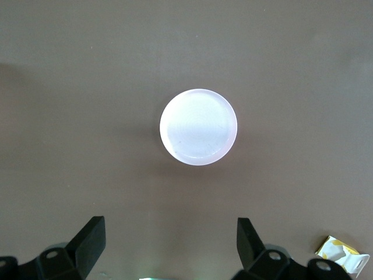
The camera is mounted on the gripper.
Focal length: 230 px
How far apart sideways are the gripper tips and the plate at pixel (199, 126), and in what direction?
A) 4.3 centimeters to the right B) 4.3 centimeters to the left
-> A
Relative to the claw's center line in the wrist camera, how far up or down is the plate at pixel (199, 126)?
A) 4.8 centimeters up B) 4.8 centimeters down
-> A
how far ahead along the gripper direction is the plate at pixel (199, 126)
A) 20.7 centimeters B) 10.8 centimeters C) 39.8 centimeters D) 76.3 centimeters
-> C
